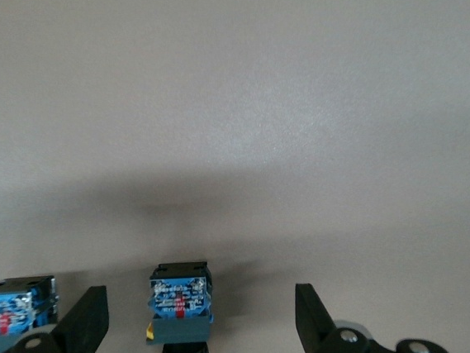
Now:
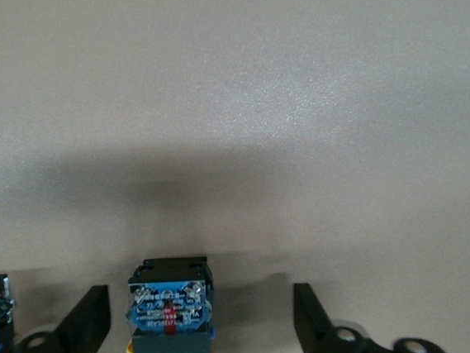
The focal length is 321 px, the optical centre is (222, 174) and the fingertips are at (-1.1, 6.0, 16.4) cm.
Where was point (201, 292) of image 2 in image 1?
[203, 286]
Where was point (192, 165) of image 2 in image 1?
[198, 190]
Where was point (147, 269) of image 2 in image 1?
[162, 270]
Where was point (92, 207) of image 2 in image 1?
[120, 224]
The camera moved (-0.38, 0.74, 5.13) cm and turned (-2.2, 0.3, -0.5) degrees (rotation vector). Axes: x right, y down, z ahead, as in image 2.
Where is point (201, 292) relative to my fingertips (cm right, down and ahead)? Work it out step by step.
Same point in image 1: (203, 286)
Lens distortion: small
With the camera's turn undone = (203, 286) rotated by (2.2, -0.3, 0.5) degrees = (201, 272)
Disparity in y = 272 − 292 = -20 px
Pixels from centre = 272 − 174 = 98 px
Depth = (focal length × move down − pixels from centre × move ahead) / disparity = (321 × 0.74 − 98 × 5.13) / (-20) = (237.54 − 502.74) / (-20) = -265.2 / (-20) = 13.3 cm
Right of the camera = (x − centre x) × depth / focal length = (201 − 222) × 13.3 / 321 = -0.9 cm
Down from the camera = (y − centre y) × depth / focal length = (292 − 174) × 13.3 / 321 = 4.9 cm
Offset = (right, down, depth) − fingertips = (-0.9, 4.9, 13.3) − (-1.1, 6.0, 16.4) = (0.2, -1.1, -3.1) cm
Would the fingertips close on that exact spot? maybe
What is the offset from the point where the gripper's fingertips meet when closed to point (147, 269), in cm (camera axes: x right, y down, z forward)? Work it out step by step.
Same point in image 1: (162, 270)
Lens distortion: small
With the camera's turn undone = (162, 270) rotated by (2.2, -0.3, 0.5) degrees = (160, 256)
Disparity in x = 160 − 147 = 13 px
Pixels from centre = 160 − 222 = -62 px
Depth = (focal length × move right − pixels from centre × move ahead) / disparity = (321 × (-0.38) − (-62) × 5.13) / 13 = (-121.98 − (-318.06)) / 13 = 196.08 / 13 = 15.1 cm
Right of the camera = (x − centre x) × depth / focal length = (147 − 222) × 15.1 / 321 = -3.5 cm
Down from the camera = (y − centre y) × depth / focal length = (269 − 174) × 15.1 / 321 = 4.5 cm
Offset = (right, down, depth) − fingertips = (-3.5, 4.5, 15.1) − (-1.1, 6.0, 16.4) = (-2.4, -1.5, -1.3) cm
Would the fingertips close on that exact spot? maybe
